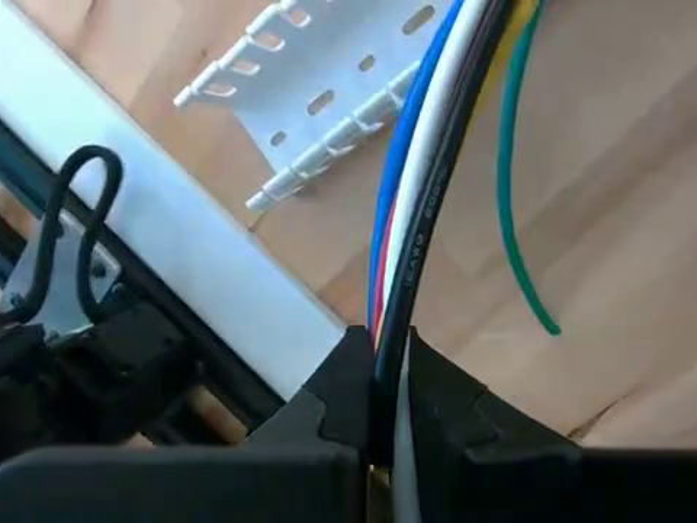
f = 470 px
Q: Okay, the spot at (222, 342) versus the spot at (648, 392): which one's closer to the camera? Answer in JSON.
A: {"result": "spot at (648, 392)"}
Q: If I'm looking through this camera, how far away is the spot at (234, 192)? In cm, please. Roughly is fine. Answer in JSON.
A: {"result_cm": 23}
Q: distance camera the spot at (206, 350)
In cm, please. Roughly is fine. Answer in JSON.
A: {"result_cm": 25}
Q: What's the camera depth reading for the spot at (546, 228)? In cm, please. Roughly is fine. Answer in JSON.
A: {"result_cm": 20}
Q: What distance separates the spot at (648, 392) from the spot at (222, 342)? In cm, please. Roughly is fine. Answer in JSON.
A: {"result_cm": 20}
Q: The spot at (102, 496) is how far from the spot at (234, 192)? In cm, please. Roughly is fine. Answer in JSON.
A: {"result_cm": 21}
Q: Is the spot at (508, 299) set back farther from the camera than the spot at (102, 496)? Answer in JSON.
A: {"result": true}
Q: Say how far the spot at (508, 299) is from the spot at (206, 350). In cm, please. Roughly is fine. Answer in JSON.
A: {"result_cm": 15}
